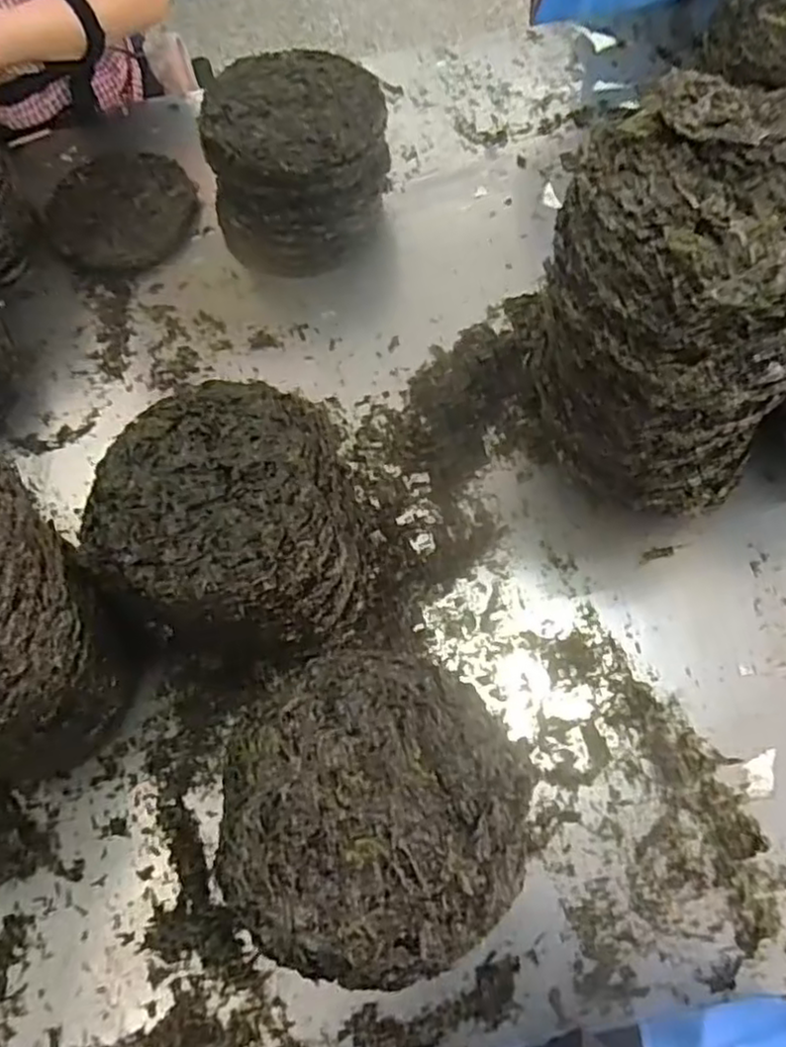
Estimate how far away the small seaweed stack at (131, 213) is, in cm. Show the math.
Edges: (43, 213), (199, 213)
True size ~ 19.9 cm
Size in pixels = 199 - 43 = 156 px
Focal length ~ 700 px
Distance from the camera = focal length * true size / size in pixels = 700 * 19.9 / 156 = 89.3 cm
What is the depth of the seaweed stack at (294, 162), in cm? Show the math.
Edges: (294, 49), (294, 276)
True size ~ 26.8 cm
Size in pixels = 276 - 49 = 227 px
Distance from the camera = focal length * true size / size in pixels = 700 * 26.8 / 227 = 82.6 cm
